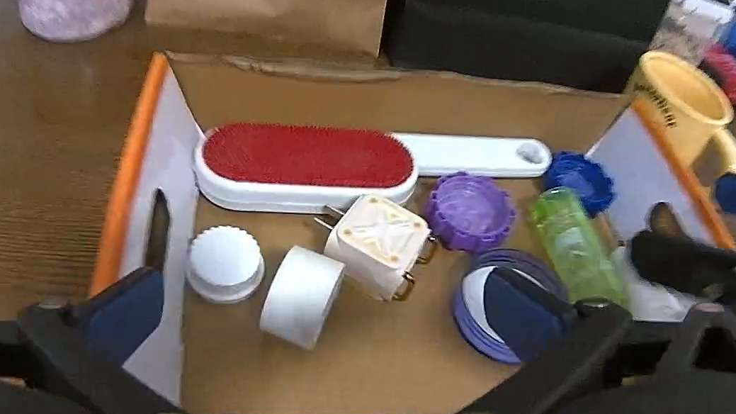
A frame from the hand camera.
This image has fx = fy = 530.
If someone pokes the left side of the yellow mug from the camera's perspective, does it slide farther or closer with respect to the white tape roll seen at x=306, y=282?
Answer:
Farther
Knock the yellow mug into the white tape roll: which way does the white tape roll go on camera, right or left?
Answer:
Left
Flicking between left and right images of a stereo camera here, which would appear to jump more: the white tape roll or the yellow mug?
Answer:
The white tape roll
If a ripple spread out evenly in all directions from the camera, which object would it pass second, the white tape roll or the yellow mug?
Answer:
The yellow mug
